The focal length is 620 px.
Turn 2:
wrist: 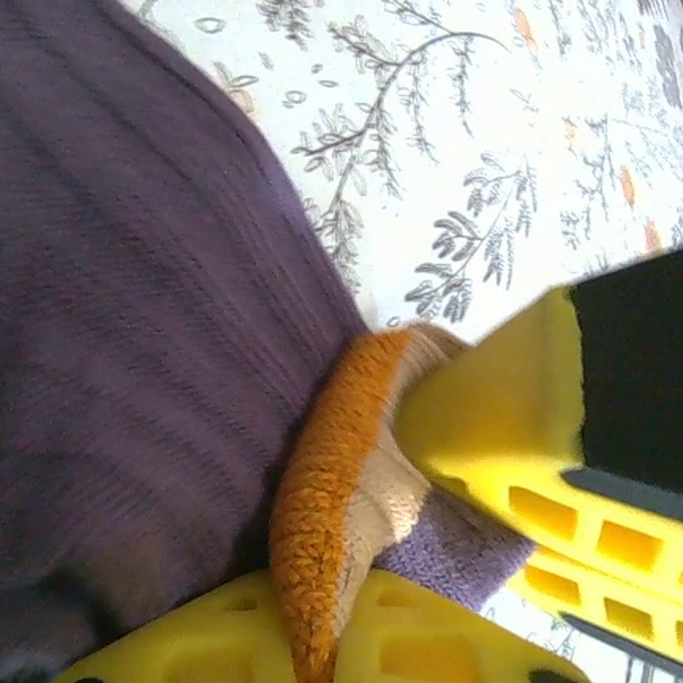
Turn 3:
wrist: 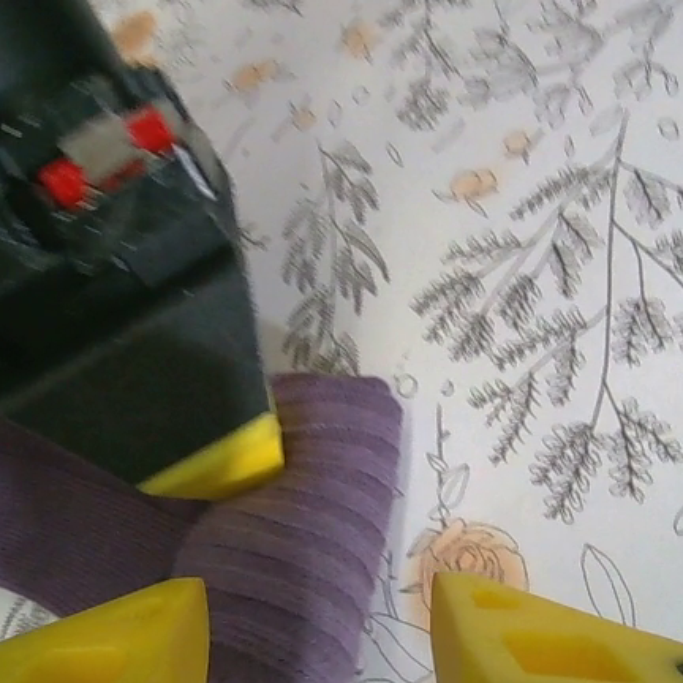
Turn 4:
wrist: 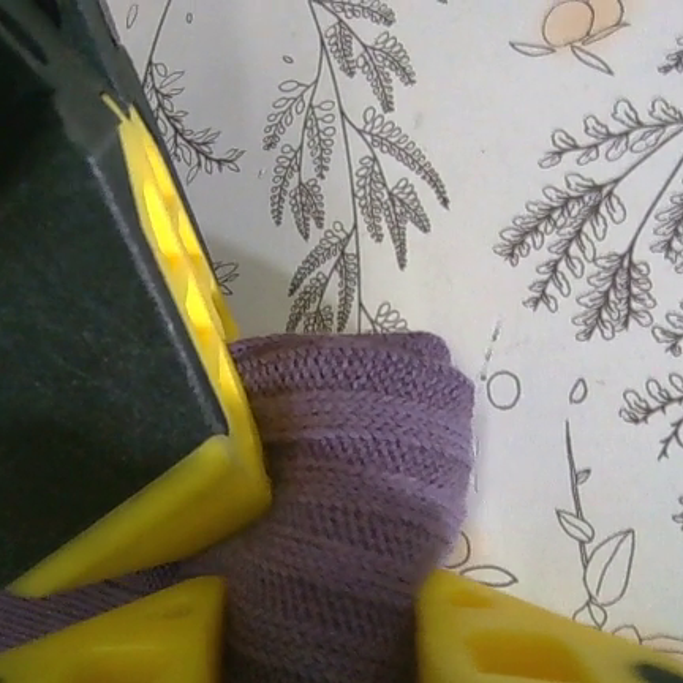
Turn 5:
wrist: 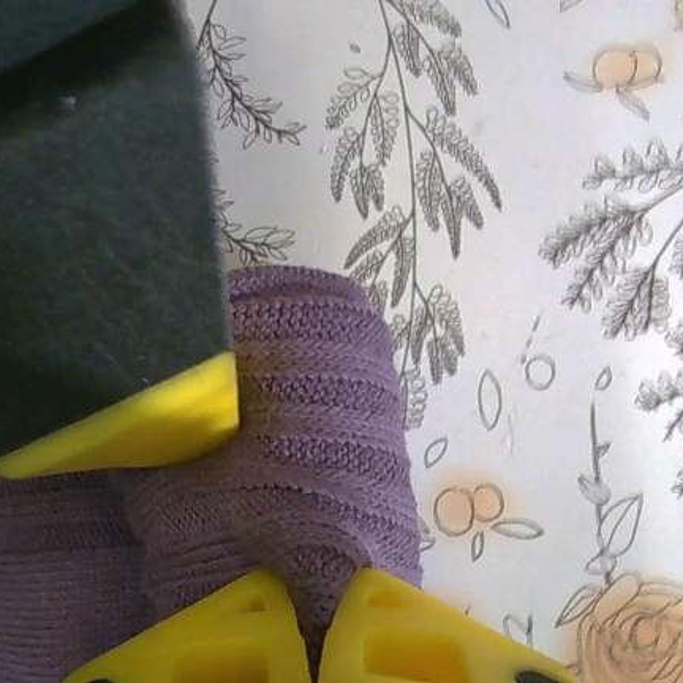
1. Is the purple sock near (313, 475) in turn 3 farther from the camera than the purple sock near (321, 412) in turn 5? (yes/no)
Yes.
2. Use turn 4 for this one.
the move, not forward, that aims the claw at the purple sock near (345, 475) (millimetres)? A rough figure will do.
4 millimeters to the right and 22 millimeters up.
